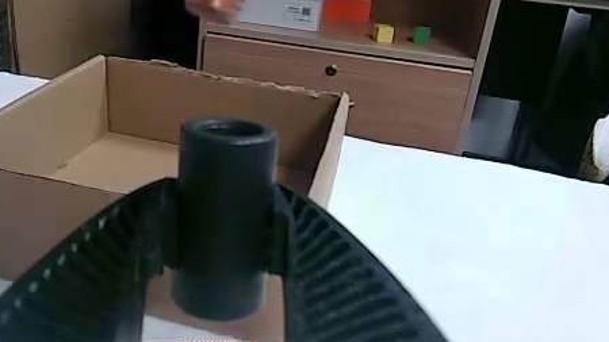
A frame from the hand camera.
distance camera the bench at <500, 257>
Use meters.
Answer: about 0.309 meters
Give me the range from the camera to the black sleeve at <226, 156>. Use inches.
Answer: about 4.7 inches
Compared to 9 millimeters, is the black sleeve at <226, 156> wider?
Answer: yes
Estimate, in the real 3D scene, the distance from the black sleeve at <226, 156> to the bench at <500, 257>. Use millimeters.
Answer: about 242 millimeters
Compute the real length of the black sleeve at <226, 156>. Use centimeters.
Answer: about 4.2 centimeters
